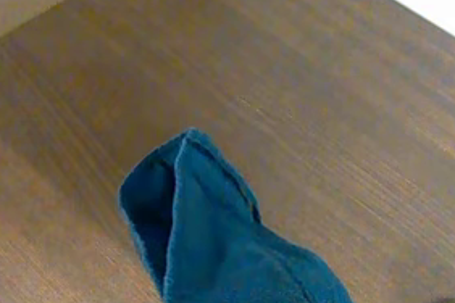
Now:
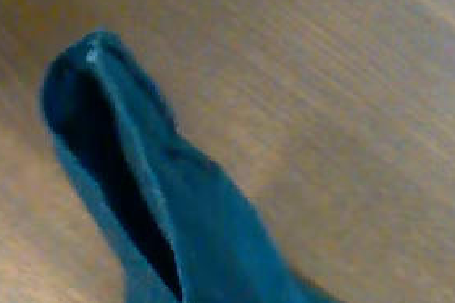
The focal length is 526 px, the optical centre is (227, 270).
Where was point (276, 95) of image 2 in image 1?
[331, 225]
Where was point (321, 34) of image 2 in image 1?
[369, 178]
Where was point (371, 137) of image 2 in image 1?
[411, 263]
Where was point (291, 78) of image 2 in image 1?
[343, 212]
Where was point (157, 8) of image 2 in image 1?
[236, 154]
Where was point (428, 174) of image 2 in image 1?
out of view
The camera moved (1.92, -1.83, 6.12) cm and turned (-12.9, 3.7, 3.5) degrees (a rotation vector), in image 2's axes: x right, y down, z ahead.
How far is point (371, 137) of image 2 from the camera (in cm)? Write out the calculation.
Match in image 1: (411, 263)
Lens distortion: small
Without the rotation = (411, 263) rotated by (12.9, -3.7, -3.5) degrees = (374, 133)
Parallax in y = 133 − 137 = -4 px, too small to triangulate
Estimated depth ≈ 36.9 cm
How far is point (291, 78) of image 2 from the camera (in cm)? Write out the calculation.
Match in image 1: (343, 212)
Lens distortion: small
Without the rotation = (343, 212) rotated by (12.9, -3.7, -3.5) degrees = (305, 82)
Parallax in x = 305 − 291 = 14 px
Pixels from centre = 305 − 227 = 78 px
Depth = (focal length × move right − pixels from centre × move ahead) ÷ parallax = (526 × 1.92 − 78 × 6.12) ÷ 14 = (1009.92 − 477.36) ÷ 14 = 532.56 ÷ 14 = 38.0 cm
